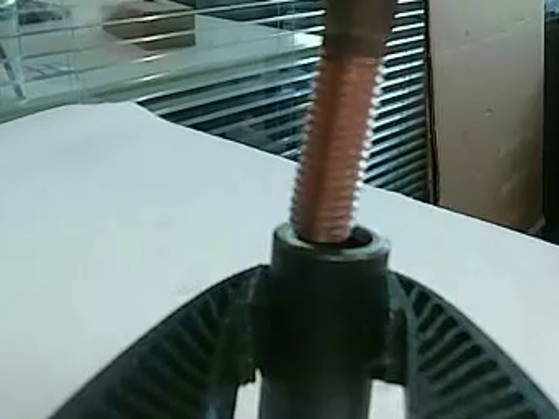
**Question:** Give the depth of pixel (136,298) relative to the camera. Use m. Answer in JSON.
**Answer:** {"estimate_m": 0.43}

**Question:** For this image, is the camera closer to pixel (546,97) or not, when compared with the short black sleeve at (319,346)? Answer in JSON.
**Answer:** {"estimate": false}

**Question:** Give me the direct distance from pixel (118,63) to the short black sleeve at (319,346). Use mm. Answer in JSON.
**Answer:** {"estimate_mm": 830}

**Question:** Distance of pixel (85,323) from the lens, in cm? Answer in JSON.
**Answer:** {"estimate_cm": 41}

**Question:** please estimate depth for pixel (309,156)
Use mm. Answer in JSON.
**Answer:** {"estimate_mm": 121}

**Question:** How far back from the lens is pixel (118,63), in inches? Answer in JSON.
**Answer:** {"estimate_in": 36}

